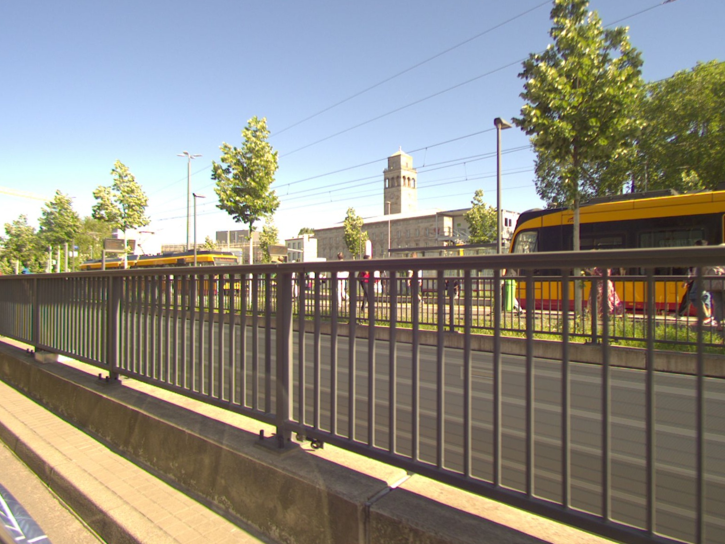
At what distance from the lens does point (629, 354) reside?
639cm

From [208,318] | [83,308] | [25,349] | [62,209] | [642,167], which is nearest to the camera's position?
[83,308]

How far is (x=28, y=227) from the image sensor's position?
1405 inches

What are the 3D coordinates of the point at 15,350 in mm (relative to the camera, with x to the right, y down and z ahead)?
(-4655, 1027, 6298)

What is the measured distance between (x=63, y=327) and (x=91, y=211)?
18206 mm

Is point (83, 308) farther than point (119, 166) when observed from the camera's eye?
No

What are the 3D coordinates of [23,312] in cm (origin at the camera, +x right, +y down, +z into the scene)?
(-448, 51, 620)

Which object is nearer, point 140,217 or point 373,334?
point 373,334

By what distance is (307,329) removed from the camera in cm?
1091

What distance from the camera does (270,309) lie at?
13.1 m

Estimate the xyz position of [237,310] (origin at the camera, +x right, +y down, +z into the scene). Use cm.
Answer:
(-353, 106, 1324)

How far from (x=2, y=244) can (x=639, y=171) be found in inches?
1985

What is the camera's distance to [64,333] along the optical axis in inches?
209

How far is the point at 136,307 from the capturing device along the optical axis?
387 centimetres

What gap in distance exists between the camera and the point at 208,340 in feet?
45.3

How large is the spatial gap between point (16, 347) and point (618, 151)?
1014 cm

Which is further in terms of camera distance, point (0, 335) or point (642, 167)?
point (642, 167)

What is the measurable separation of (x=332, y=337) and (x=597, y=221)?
8.02 meters

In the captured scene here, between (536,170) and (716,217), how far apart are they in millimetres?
41024

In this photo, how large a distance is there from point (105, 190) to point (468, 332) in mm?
19104

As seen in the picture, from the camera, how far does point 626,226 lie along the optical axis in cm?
1215

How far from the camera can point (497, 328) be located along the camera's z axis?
792 cm

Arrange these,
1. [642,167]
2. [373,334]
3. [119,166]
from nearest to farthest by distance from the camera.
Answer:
[373,334]
[119,166]
[642,167]
